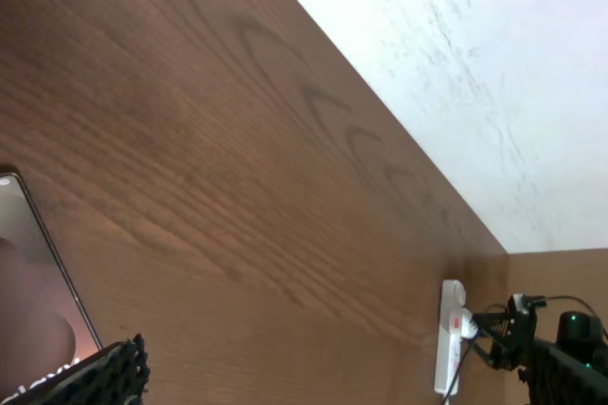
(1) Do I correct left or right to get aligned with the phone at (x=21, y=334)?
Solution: left
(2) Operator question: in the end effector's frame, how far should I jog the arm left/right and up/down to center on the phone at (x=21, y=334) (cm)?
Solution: 20.1 cm left / 9.9 cm down
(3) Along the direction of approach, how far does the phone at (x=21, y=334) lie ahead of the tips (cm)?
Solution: 12.1 cm
